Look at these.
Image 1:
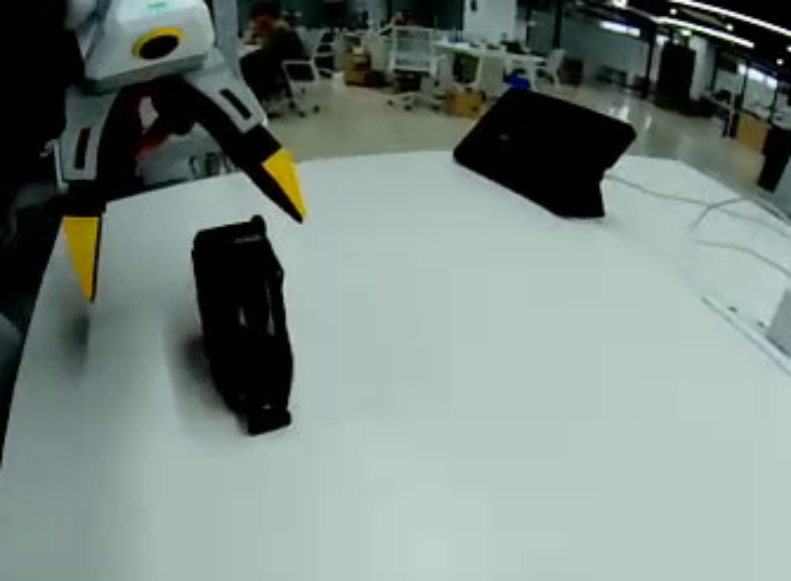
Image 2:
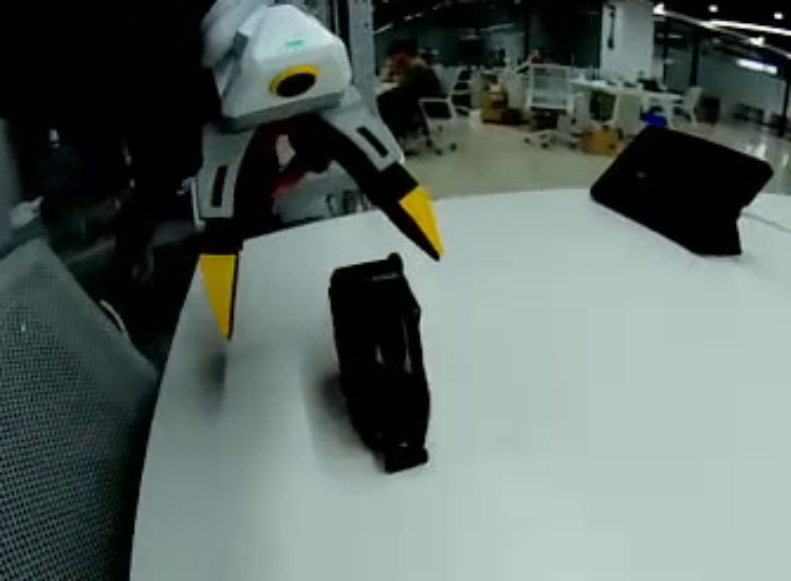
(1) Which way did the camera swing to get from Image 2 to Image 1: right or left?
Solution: right
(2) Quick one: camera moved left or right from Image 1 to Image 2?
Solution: left
